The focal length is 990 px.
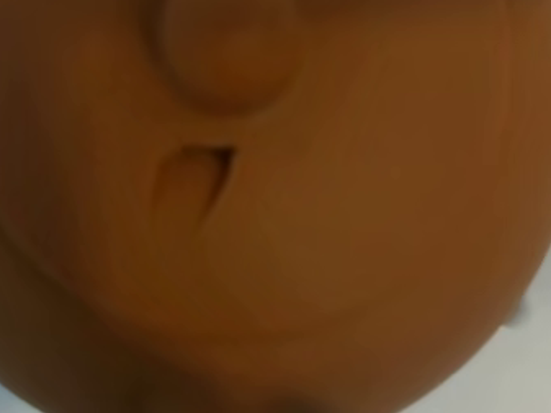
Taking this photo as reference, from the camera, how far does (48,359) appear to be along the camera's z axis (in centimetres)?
10.4

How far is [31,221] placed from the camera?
0.099 metres

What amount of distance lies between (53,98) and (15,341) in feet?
0.088

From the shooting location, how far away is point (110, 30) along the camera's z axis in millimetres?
99

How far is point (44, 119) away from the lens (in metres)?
0.099

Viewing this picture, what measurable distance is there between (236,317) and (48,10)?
36mm

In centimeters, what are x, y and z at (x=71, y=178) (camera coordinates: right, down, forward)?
(-2.1, -0.3, 9.9)

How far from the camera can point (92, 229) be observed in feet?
0.323

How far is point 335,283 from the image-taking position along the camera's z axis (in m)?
0.101

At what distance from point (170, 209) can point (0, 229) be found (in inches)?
0.70

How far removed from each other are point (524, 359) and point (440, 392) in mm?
21

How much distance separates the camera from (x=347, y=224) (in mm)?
101

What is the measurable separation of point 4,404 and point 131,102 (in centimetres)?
16.9

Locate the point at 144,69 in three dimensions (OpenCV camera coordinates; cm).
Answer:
(-1.3, -1.4, 9.9)

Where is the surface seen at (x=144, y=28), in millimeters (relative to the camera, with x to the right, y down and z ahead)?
(-13, -18, 99)

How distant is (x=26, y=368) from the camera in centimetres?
10.6

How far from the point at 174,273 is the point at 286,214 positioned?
0.042 ft

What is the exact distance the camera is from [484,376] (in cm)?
24.3
